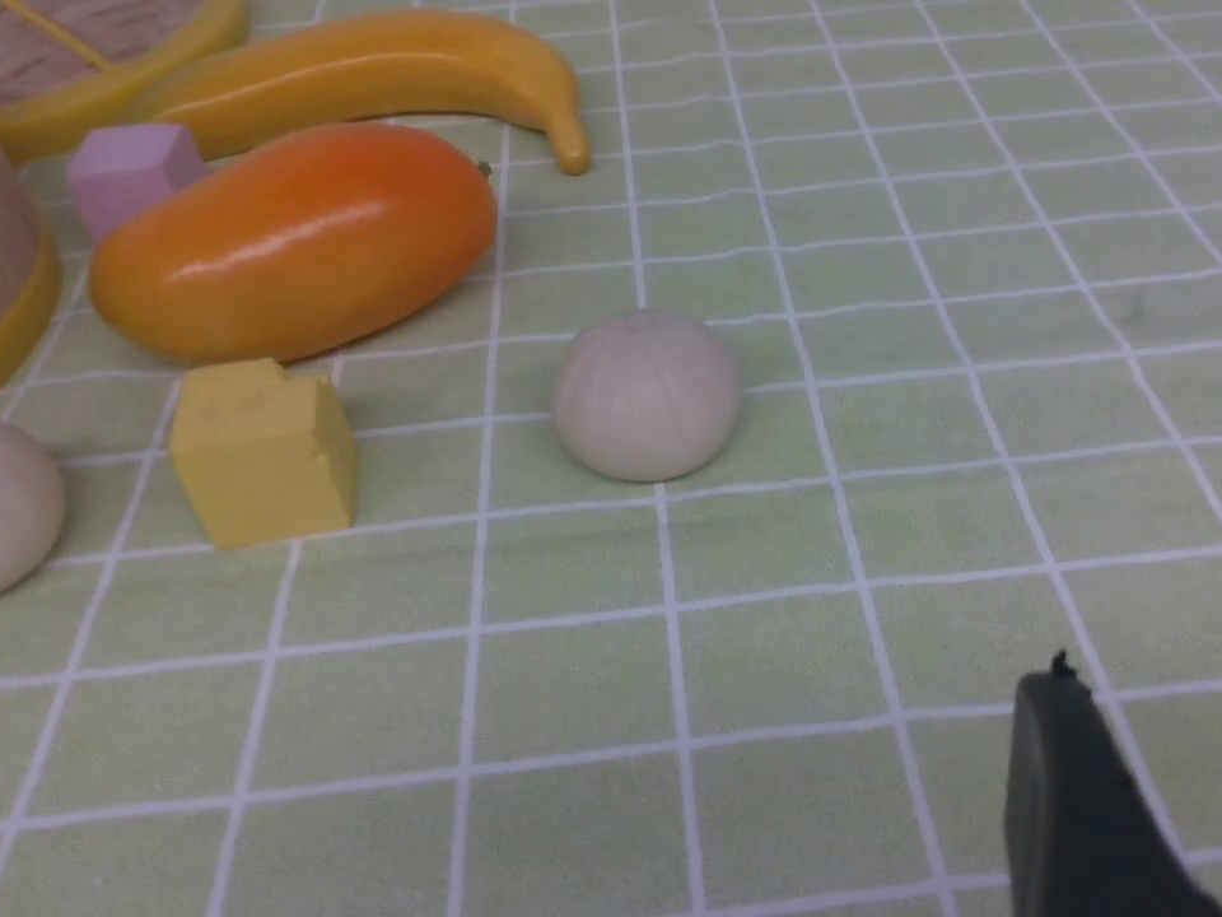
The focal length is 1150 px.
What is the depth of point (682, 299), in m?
0.39
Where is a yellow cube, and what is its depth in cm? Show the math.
Pixel: (264, 447)
Opposite edges: (173, 465), (352, 434)
Apparent size = sqrt((352 - 173)^2 + (465 - 434)^2) = 182 px
Actual size: about 4.5 cm
Depth = focal length * actual size / apparent size = 1150 * 4.5 / 182 = 28.4 cm
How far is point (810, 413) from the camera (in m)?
0.34
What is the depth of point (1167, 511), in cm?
30.5
